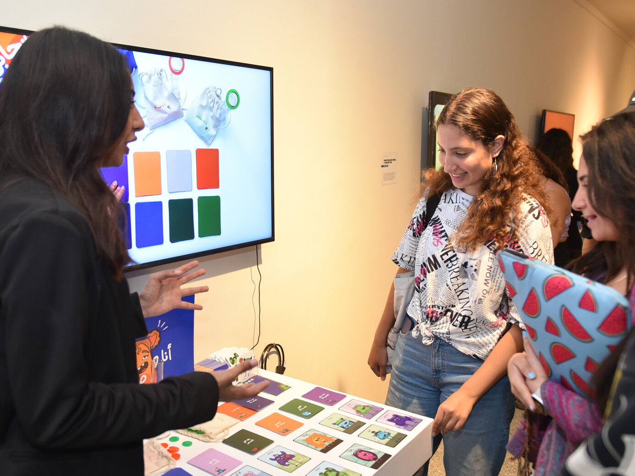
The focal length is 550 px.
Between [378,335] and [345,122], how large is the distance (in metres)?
1.03

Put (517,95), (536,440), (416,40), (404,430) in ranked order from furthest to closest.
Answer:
1. (517,95)
2. (416,40)
3. (404,430)
4. (536,440)

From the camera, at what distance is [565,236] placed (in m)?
2.98

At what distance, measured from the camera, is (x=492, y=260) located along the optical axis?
61.3 inches

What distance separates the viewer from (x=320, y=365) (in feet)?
8.21

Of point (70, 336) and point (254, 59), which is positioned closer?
point (70, 336)

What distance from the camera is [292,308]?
227cm

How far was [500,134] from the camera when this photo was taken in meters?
1.65

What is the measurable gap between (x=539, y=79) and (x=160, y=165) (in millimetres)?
4150

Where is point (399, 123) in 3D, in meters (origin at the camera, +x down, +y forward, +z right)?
(-0.59, 2.89, 0.43)

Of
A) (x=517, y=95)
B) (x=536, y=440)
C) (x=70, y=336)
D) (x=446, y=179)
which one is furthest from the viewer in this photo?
(x=517, y=95)

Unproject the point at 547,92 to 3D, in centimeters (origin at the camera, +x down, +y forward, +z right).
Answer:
(-131, 505, 206)

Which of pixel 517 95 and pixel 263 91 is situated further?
pixel 517 95

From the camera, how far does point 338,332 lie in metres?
2.61

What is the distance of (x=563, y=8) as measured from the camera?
5176 mm

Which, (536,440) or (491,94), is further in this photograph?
(491,94)

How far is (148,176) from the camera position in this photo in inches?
60.5

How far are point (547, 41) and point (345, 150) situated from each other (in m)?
3.28

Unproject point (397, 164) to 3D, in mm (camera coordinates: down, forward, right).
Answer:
(-386, 2928, 419)

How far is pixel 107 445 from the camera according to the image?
0.85 meters

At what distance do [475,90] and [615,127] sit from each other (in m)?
0.64

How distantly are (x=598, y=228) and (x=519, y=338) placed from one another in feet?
1.83

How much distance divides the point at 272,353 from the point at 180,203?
2.68 feet
